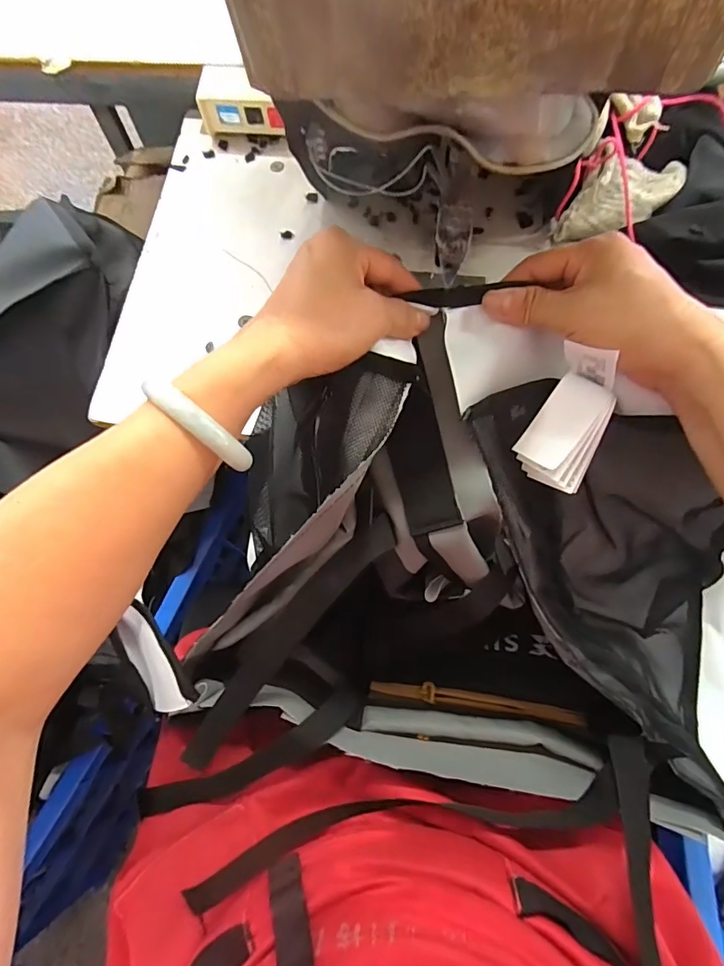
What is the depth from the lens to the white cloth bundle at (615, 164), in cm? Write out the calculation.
Edge pixels: (654, 96), (585, 238)
Actual span across the view ≈ 14.6 cm
Span in pixels = √((654 - 585)² + (238 - 96)²) = 158 px
Focal length ≈ 470 px
Depth = focal length · actual span / span in pixels = 470 · 14.6 / 158 = 43.4 cm
